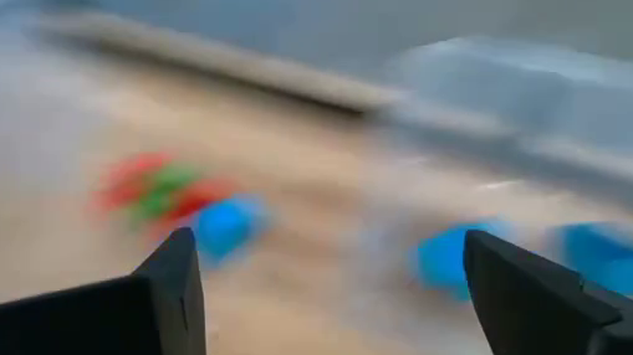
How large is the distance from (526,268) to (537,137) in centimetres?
33.0

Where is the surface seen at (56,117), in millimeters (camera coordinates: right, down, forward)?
(-314, -73, 511)

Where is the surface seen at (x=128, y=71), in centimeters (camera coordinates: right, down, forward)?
(-22.8, -13.0, 50.8)

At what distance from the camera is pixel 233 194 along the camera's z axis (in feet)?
1.376

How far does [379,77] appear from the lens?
41.7cm

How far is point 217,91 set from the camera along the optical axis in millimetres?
466

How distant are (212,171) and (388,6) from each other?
26.9 cm

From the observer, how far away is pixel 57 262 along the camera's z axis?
1.465 feet

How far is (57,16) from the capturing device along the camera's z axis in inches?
22.53

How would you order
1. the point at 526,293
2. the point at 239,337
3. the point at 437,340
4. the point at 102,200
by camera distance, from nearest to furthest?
the point at 526,293 → the point at 437,340 → the point at 239,337 → the point at 102,200

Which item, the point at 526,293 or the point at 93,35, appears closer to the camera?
the point at 526,293

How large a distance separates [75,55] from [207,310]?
1.254ft

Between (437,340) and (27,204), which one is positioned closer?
(437,340)

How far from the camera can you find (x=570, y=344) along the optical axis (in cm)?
5.9

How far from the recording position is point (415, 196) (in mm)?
371

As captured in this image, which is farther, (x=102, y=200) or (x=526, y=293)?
(x=102, y=200)

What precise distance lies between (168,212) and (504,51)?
38.4 cm

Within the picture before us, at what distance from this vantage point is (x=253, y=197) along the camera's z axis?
0.413 m

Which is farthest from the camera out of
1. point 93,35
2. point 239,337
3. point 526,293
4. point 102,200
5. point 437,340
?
point 93,35

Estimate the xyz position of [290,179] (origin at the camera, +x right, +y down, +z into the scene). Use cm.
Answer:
(-2.5, 0.2, 40.9)

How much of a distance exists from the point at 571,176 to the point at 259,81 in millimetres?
327

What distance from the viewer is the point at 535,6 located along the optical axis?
0.409 m

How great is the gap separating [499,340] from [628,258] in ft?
0.938
